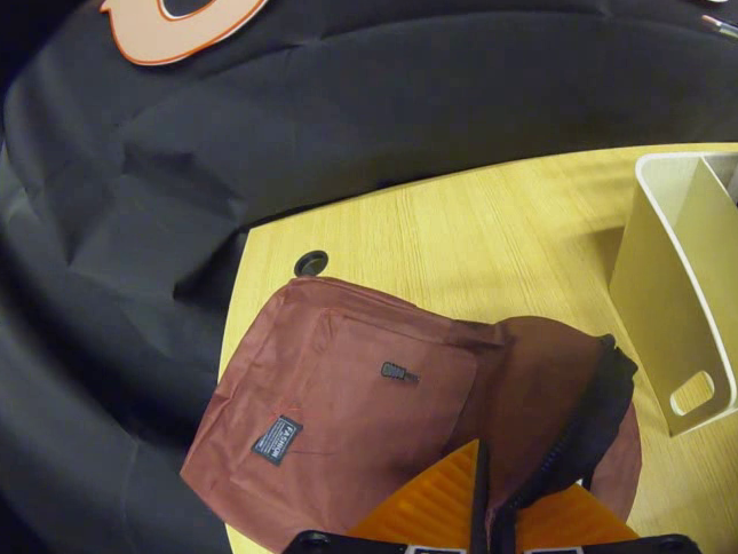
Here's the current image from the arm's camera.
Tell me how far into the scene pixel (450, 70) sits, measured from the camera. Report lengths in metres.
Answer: 0.372
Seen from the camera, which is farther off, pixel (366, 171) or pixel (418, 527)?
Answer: pixel (366, 171)
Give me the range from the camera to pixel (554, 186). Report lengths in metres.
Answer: 0.487
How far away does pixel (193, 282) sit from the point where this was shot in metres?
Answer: 0.591
